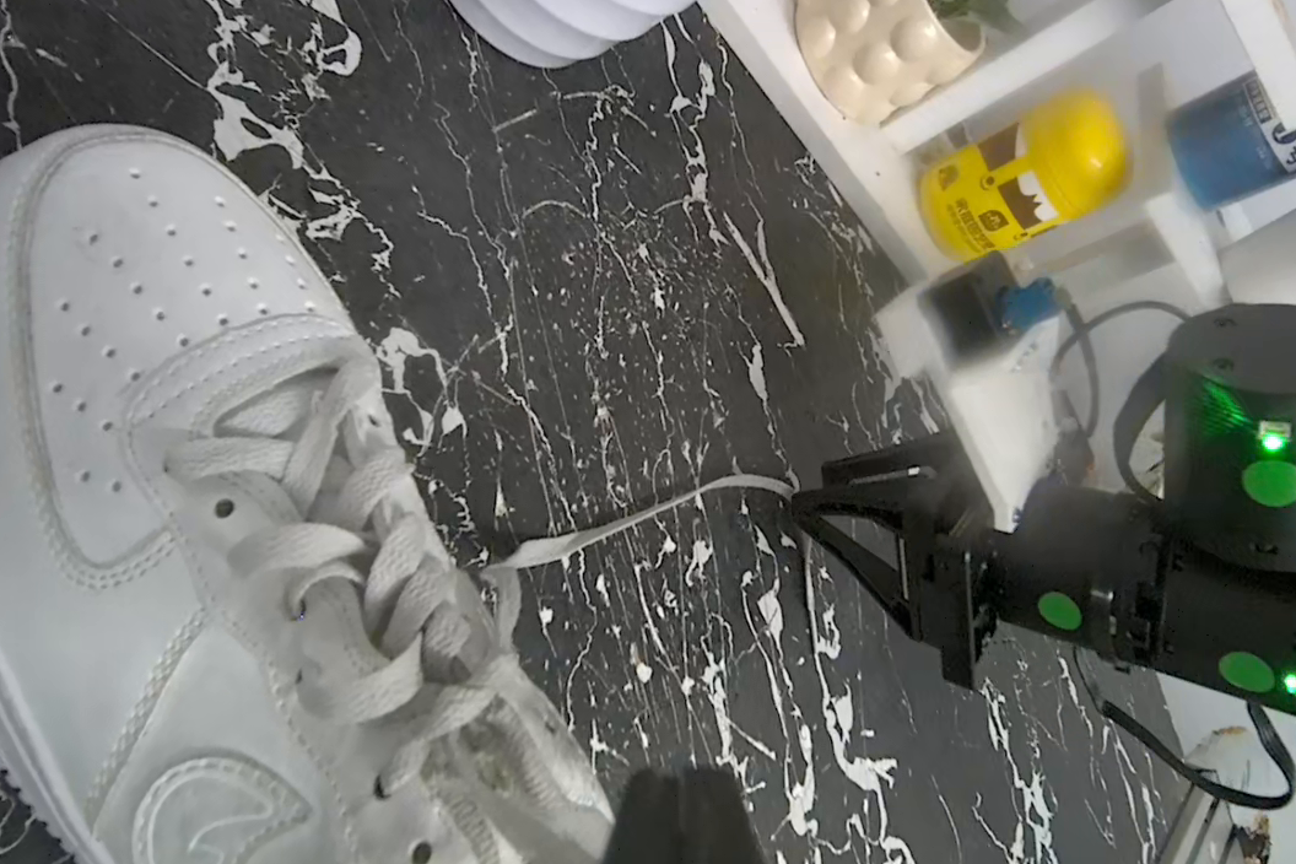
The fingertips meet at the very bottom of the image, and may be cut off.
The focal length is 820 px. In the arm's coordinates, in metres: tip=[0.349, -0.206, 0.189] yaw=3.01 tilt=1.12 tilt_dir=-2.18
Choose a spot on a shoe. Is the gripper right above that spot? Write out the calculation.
Shoe: pixel (259, 711)
Going straight down, the gripper lands at: (365, 801)
Gap right in the picture ≈ -0.015 m
Gap up in the picture ≈ 0.015 m
Picture right, in the arm's axes = (cos(yaw), sin(yaw)) = (cos(3.01), sin(3.01)) = (-0.991, 0.131)
Picture up, in the arm's axes = (-sin(yaw), cos(yaw)) = (-0.131, -0.991)
Move = gap right × picture right + gap up × picture up = -0.015 × (-0.991, 0.131) + 0.015 × (-0.131, -0.991) = (0.013, -0.017) m
New position = tip + move = (0.349, -0.206) + (0.013, -0.017) = (0.362, -0.223) m
Length of the move = √(0.013² + (-0.017)²) = 0.021 m
Lined up (within 0.02 m)? 0.021 ≥ 0.02, so no
